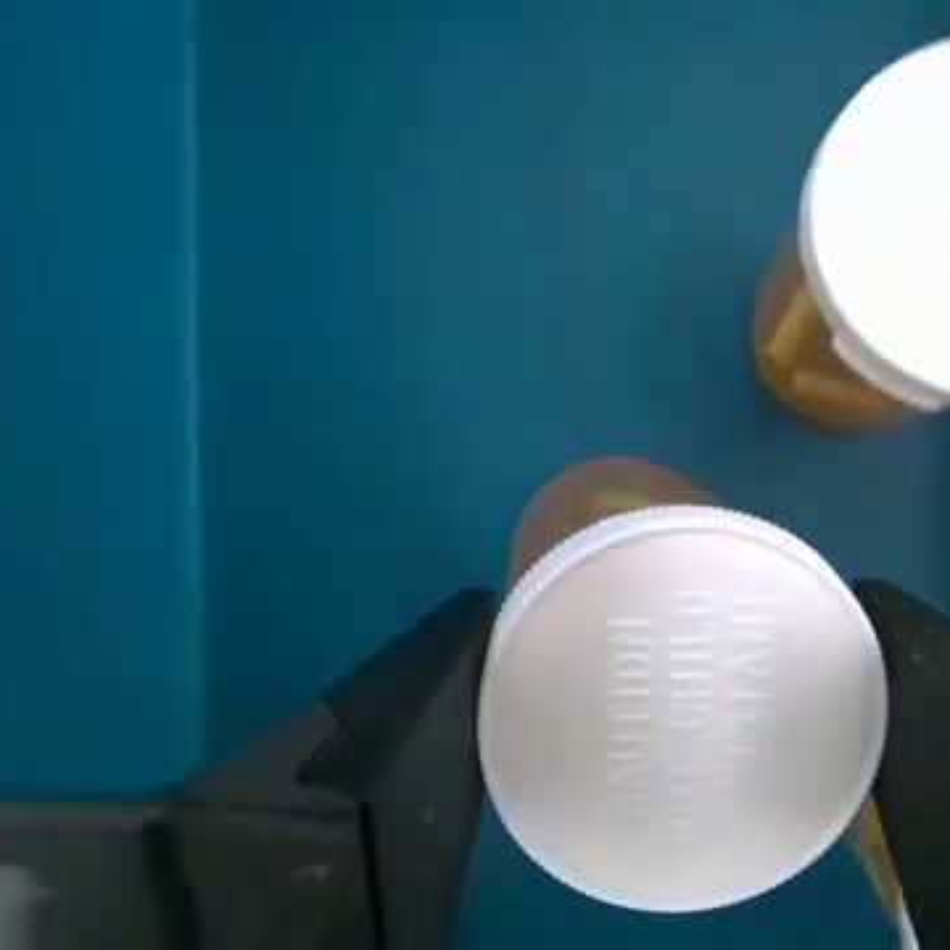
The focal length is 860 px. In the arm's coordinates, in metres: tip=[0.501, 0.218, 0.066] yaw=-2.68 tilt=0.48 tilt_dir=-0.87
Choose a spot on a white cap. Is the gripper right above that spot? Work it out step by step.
White cap: pixel (684, 705)
Going straight down, the gripper lands at: (652, 622)
Gap right in the picture ≈ 0.003 m
Gap up in the picture ≈ -0.007 m
Picture right, in the arm's axes = (cos(yaw), sin(yaw)) = (cos(-2.68), sin(-2.68)) = (-0.895, -0.445)
Picture up, in the arm's axes = (-sin(yaw), cos(yaw)) = (0.445, -0.895)
Move = gap right * picture right + gap up * picture up = 0.003 * (-0.895, -0.445) + (-0.007) * (0.445, -0.895) = (-0.006, 0.005) m
Target = tip + move = (0.501, 0.218) + (-0.006, 0.005) = (0.495, 0.223) m
Length of the move = sqrt((-0.006)^2 + 0.005^2) = 0.008 m
Lined up (within 0.02 m)? 0.008 < 0.02, so yes
